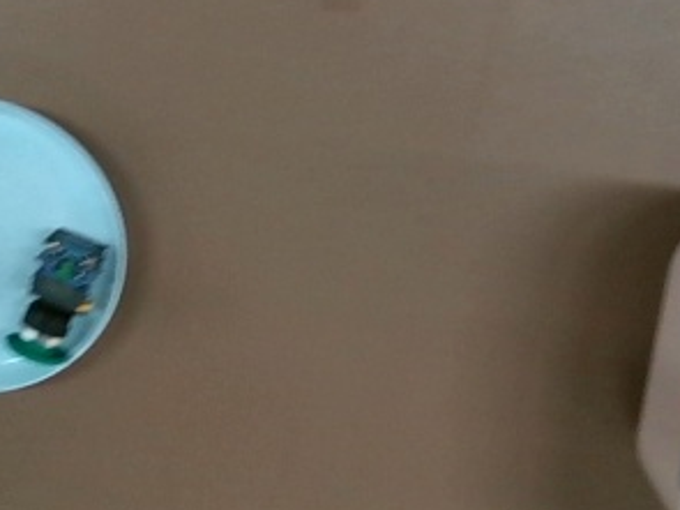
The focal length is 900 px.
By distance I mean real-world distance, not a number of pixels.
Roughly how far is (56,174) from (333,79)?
18.1 cm

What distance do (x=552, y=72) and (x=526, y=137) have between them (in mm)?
42

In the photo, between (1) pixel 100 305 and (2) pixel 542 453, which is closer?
(1) pixel 100 305

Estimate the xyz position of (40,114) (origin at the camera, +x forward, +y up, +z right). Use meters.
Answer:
(0.539, 0.087, -0.185)

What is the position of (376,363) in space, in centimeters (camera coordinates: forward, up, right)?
(58.5, -6.9, 2.3)

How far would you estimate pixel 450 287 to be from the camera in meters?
0.576

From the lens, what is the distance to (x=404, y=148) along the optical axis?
0.555 m

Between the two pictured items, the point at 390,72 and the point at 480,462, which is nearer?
the point at 390,72

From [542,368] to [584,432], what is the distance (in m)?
0.054

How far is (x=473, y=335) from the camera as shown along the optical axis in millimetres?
584

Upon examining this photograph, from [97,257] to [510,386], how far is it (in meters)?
0.276

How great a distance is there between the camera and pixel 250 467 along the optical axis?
1.961ft

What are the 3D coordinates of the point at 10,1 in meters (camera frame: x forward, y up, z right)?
(0.524, 0.154, -0.200)

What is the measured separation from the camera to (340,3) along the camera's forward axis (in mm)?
533

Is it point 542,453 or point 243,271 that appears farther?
point 542,453

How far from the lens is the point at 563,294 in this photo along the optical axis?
58.0 centimetres

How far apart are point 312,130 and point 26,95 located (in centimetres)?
17.7

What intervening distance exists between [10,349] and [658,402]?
403 millimetres

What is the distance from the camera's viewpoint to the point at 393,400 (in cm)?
59.2

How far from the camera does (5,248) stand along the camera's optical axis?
0.554 metres

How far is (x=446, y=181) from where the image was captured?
56.1 centimetres
